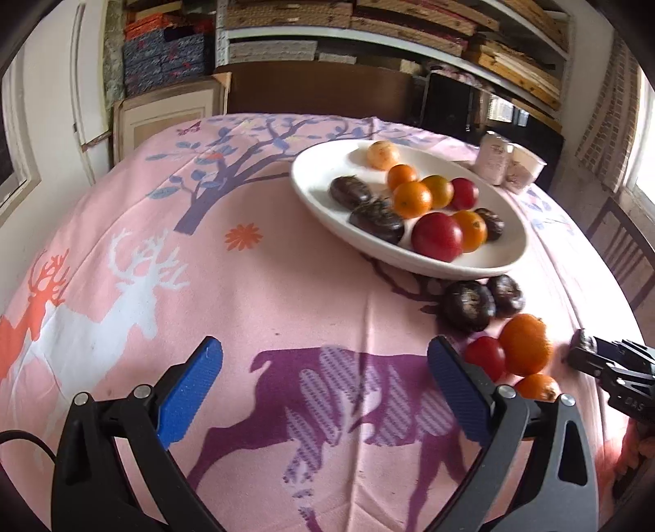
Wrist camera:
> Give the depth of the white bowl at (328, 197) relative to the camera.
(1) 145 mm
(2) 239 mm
2
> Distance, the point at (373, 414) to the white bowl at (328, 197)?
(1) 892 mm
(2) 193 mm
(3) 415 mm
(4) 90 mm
2
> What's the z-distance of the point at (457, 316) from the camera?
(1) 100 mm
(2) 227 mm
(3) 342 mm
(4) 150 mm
4
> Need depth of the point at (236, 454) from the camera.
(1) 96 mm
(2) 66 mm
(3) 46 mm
1
